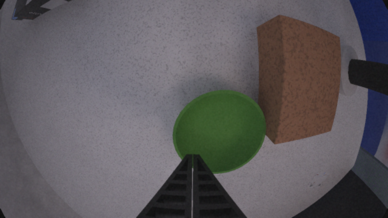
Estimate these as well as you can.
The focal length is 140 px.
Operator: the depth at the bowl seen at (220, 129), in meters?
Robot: 0.154 m
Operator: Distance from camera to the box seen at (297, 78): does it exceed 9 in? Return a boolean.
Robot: False
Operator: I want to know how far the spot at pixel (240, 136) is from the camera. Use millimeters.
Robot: 153 mm
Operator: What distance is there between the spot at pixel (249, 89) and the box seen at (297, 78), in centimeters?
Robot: 5.9 cm
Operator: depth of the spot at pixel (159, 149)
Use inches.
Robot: 6.6 in
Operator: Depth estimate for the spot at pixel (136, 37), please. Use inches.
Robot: 5.0 in
